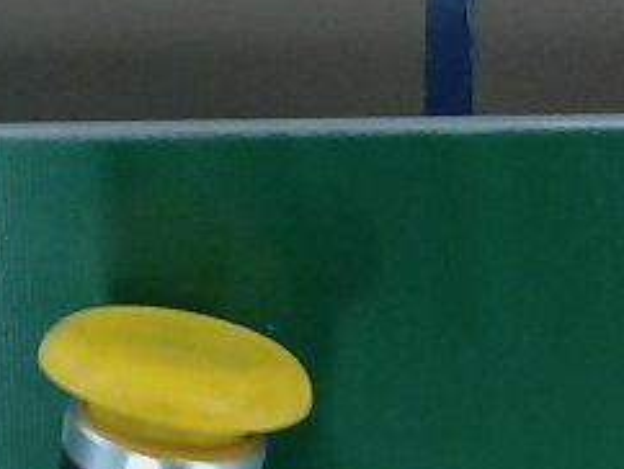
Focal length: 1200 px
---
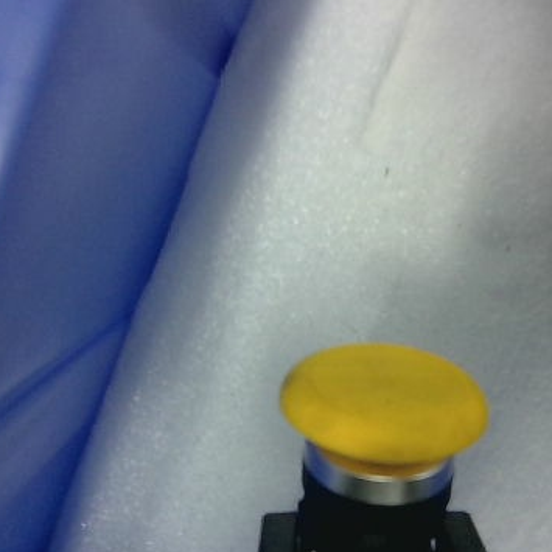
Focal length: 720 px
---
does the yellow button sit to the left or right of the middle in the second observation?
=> right
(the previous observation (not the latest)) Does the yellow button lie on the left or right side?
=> left
